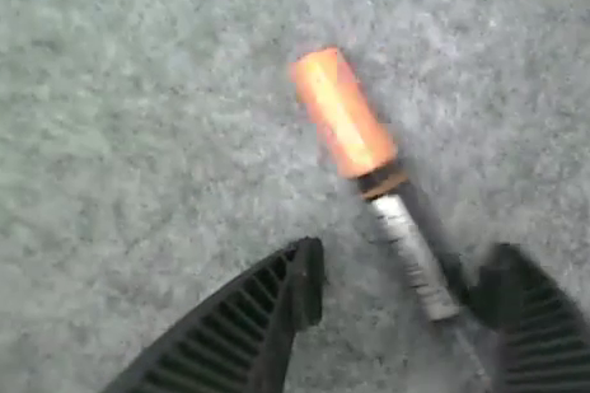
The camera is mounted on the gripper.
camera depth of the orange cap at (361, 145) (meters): 0.10
